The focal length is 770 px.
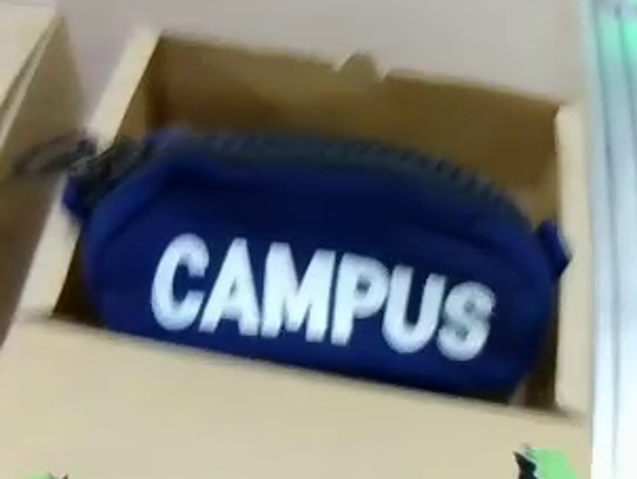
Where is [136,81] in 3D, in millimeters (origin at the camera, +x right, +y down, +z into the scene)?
(-91, -81, 376)

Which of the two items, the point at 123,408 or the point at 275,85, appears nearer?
the point at 123,408

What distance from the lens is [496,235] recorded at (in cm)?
31.4

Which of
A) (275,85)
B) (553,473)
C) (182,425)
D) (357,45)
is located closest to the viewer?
(553,473)

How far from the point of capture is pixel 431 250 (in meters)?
0.323

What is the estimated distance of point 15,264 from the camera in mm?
392

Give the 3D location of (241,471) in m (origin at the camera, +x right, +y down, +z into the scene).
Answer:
(-0.027, 0.084, 0.269)

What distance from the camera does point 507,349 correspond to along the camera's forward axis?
0.329 metres

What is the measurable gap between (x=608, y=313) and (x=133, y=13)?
1.425ft

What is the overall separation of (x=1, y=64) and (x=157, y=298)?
6.22 inches

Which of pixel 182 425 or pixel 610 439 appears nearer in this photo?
pixel 182 425

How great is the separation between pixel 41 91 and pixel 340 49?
0.709 feet

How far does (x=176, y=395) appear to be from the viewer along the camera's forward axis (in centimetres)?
28.6

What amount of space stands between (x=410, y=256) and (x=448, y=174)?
0.130 ft

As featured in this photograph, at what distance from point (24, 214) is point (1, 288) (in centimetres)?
4.3

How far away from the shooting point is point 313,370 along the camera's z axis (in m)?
0.332

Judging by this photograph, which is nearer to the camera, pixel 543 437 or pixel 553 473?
pixel 553 473

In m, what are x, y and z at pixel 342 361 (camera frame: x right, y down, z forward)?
(0.011, 0.054, 0.333)

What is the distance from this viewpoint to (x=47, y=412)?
276 millimetres

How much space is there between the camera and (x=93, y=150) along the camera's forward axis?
0.335 metres

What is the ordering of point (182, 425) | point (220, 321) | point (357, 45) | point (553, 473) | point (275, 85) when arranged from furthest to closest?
point (357, 45)
point (275, 85)
point (220, 321)
point (182, 425)
point (553, 473)

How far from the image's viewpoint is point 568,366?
313 millimetres

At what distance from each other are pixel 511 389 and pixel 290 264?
0.380ft
